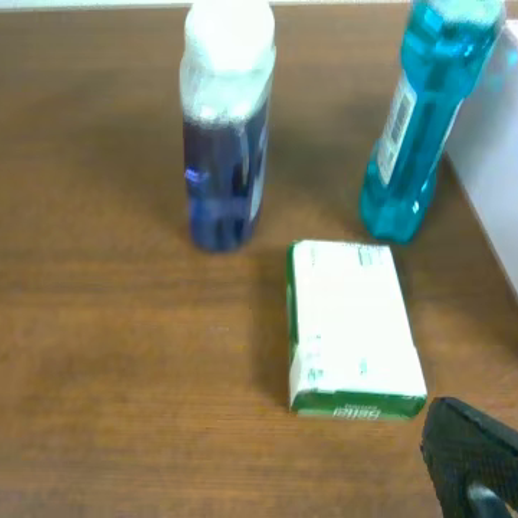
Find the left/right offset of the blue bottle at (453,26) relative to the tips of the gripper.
right: 10.8cm
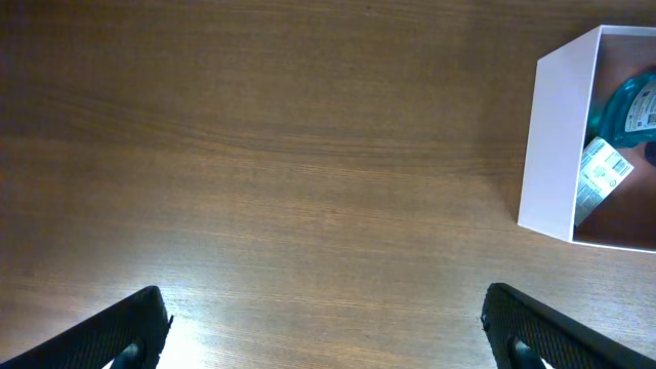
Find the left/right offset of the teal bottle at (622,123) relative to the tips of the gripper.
right: 30.1cm
